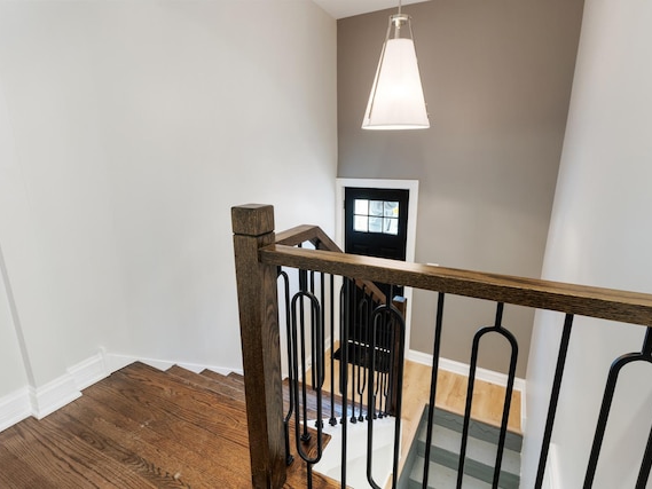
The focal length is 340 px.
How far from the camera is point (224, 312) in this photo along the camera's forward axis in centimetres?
272

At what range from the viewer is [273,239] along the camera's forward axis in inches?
42.1

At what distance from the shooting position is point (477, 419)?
319cm

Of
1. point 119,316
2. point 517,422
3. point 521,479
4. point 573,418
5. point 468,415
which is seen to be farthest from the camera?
point 517,422

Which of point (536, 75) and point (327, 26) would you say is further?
point (327, 26)

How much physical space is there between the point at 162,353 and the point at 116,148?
1328 mm

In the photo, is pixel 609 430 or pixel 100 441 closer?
pixel 609 430

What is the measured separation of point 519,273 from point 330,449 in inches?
101

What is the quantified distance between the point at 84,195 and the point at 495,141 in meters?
3.32

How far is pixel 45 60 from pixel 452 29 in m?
3.22

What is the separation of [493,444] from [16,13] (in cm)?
424

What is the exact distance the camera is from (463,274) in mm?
799

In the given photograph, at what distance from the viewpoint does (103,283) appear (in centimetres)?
199

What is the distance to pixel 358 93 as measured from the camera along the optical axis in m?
3.82

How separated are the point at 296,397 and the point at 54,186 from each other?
1.55 metres

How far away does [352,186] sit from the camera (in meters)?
4.09

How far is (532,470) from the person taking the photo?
2.19 meters

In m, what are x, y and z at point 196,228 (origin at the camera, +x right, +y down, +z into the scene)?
(-0.89, -0.11, 2.40)

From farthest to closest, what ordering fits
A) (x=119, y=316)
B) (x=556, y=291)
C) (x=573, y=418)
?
1. (x=119, y=316)
2. (x=573, y=418)
3. (x=556, y=291)

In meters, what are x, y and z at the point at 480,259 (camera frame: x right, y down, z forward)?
(1.61, 0.15, 3.53)

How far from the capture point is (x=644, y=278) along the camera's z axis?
0.95 m

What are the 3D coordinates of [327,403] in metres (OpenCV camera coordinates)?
(0.01, 1.09, 2.35)

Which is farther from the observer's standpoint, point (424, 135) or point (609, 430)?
point (424, 135)
